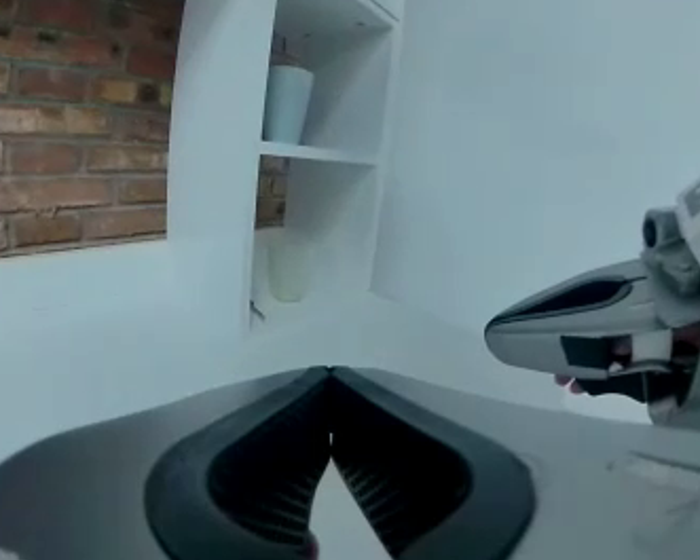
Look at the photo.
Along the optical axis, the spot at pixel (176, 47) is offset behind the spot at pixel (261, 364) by 0.06 meters.
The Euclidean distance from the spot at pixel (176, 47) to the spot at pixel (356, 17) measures 0.34 meters.
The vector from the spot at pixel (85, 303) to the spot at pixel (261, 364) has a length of 0.30 meters.
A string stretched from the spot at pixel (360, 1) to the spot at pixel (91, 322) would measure 0.61 meters.
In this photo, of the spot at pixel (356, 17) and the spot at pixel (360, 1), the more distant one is the spot at pixel (356, 17).
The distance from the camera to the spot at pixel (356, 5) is 0.37 meters.
